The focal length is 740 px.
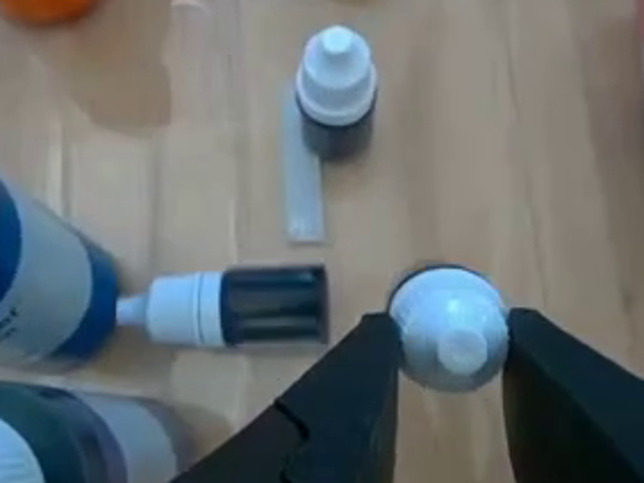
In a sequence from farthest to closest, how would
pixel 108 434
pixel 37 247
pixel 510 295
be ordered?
pixel 510 295 > pixel 37 247 > pixel 108 434

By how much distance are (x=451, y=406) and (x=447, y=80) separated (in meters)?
0.088

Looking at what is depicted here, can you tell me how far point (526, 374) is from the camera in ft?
0.286

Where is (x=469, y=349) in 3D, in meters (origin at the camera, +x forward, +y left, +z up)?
(0.096, -0.019, -0.014)

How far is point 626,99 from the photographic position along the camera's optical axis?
0.663ft

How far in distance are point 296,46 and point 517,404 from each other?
141 millimetres

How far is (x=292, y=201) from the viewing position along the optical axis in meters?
0.196

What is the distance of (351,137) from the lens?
190 millimetres

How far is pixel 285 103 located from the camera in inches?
7.98

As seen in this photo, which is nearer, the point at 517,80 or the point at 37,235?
the point at 37,235

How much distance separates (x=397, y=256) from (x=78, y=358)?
8.2 cm

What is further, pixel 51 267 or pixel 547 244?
pixel 547 244

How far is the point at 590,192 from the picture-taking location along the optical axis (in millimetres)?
195

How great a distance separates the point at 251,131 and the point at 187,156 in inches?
0.72

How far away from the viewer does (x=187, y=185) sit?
0.197 metres

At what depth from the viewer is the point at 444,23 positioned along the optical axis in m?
0.208

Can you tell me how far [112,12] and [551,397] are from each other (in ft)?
0.576

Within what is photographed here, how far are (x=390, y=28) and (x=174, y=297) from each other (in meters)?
0.097

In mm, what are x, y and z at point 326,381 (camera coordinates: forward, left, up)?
(81, -1, -15)

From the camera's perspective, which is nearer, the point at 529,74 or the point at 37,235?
the point at 37,235

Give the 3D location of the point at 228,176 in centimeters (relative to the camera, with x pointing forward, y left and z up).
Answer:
(19.8, 2.5, 1.7)

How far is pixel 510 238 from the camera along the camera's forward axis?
193mm

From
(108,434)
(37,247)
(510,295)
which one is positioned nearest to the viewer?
(108,434)
